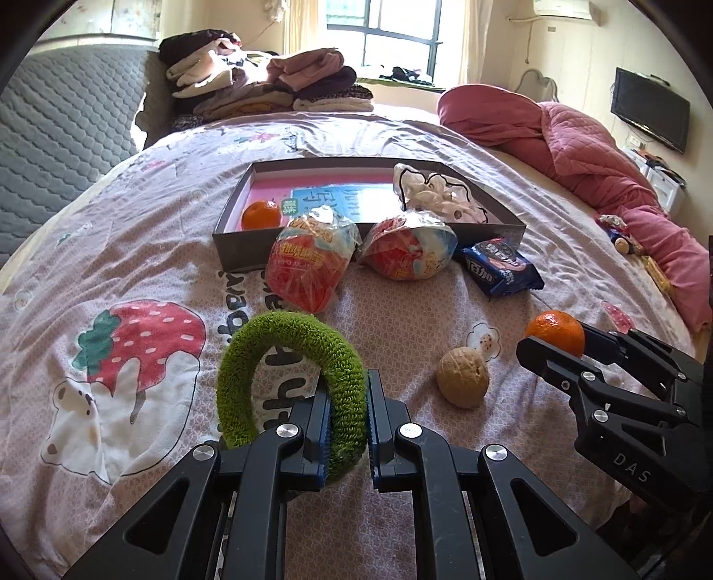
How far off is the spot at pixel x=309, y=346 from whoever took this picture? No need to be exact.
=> 11 centimeters.
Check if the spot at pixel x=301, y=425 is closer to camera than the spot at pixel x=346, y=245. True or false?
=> True.
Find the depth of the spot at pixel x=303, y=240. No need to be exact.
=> 16 centimeters.
